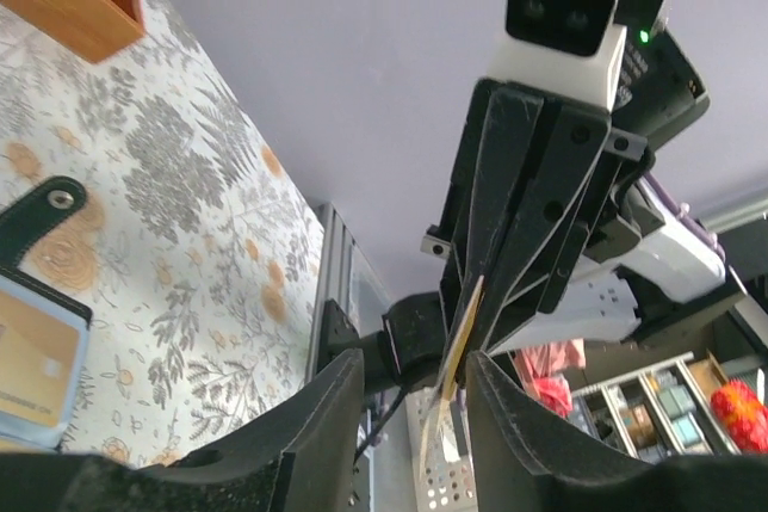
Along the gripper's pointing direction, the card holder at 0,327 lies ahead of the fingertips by 5 centimeters.
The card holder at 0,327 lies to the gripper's left.
